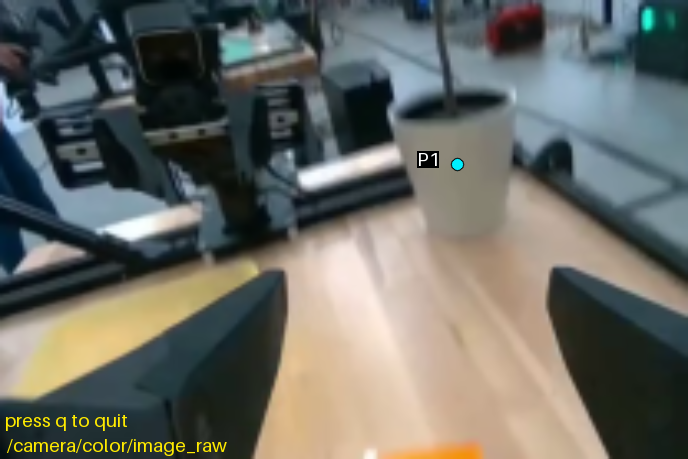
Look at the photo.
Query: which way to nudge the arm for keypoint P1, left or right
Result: Right
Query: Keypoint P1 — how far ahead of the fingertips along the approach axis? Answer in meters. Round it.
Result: 0.37 m
